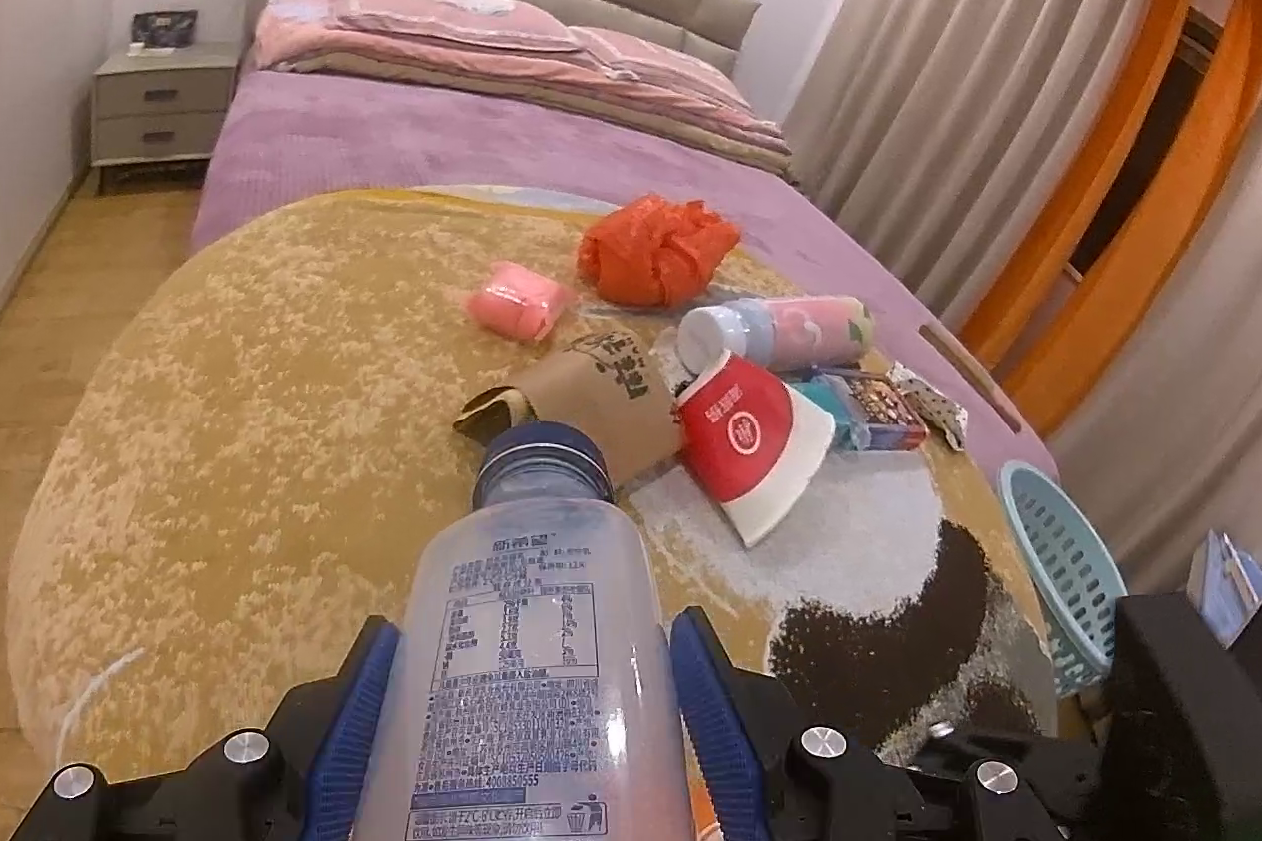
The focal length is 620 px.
gripper opening for the pink pack located at (519, 302):
4.1 cm
foreground pick, the yellow blanket located at (239, 432) vs the red-and-white paper cup located at (749, 432):
the yellow blanket
deeper object, the brown paper sleeve located at (599, 402) vs the red plastic bag located at (652, 253):
the red plastic bag
the floral bottle located at (789, 327) depth (from camera):
33.2 cm
